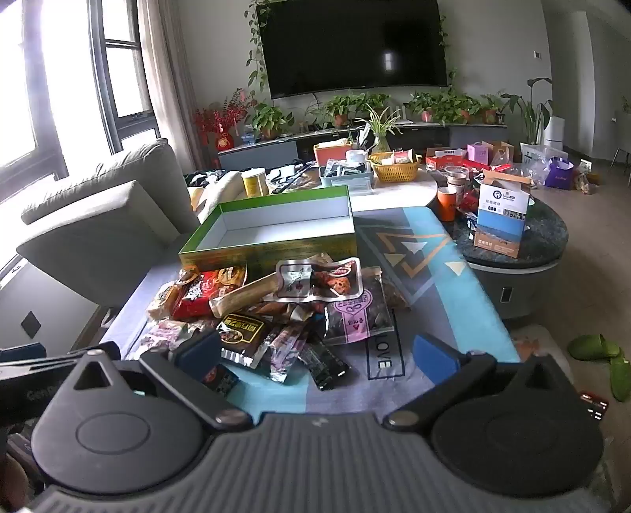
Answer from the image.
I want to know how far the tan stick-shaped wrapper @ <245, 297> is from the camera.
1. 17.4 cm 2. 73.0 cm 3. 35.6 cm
3
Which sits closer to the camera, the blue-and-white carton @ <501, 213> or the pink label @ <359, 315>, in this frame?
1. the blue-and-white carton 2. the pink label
2
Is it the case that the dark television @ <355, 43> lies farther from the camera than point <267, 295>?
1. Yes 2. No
1
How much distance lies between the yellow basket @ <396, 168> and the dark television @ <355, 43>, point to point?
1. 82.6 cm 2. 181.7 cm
2
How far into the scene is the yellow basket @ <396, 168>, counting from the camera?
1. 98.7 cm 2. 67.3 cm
1
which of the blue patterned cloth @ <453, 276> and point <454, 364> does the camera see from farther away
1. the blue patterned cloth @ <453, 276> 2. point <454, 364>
1
